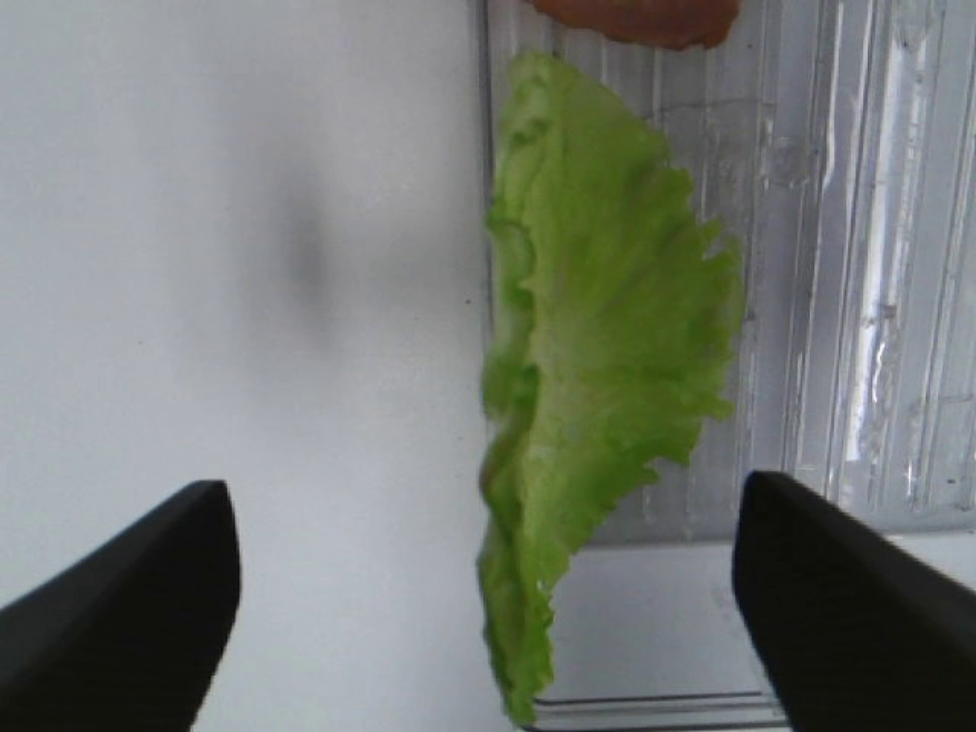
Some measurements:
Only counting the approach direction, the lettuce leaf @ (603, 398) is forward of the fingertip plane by 49 mm.
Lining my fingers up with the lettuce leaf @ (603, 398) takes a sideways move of 27 mm to the right.
